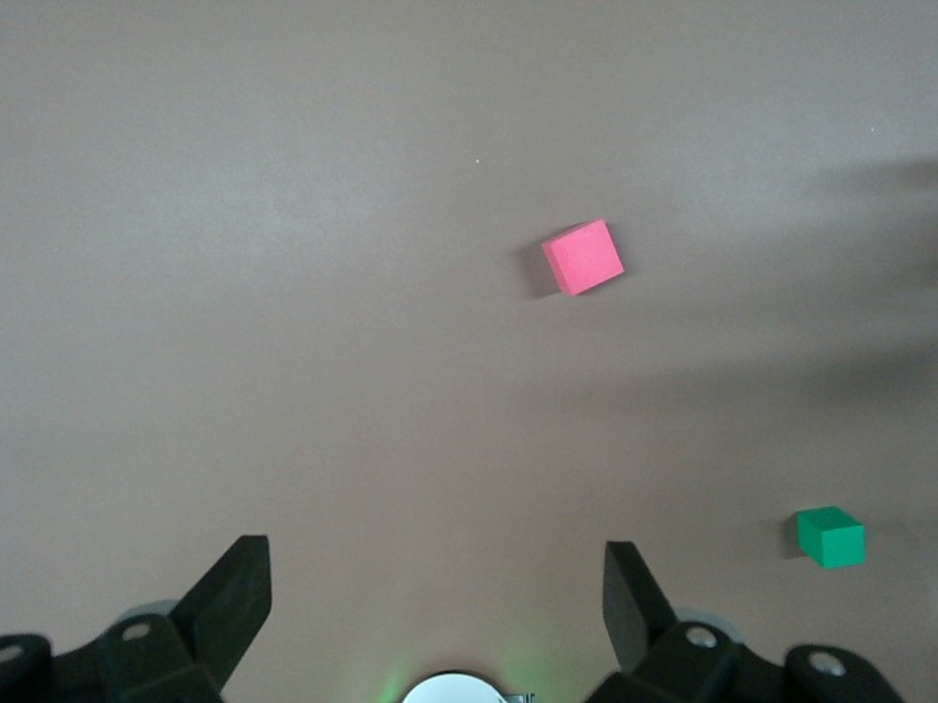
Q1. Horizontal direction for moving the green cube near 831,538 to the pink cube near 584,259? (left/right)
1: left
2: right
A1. 1

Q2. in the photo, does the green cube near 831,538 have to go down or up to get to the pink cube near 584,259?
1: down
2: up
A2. 2

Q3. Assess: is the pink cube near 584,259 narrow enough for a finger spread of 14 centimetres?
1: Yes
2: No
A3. 1

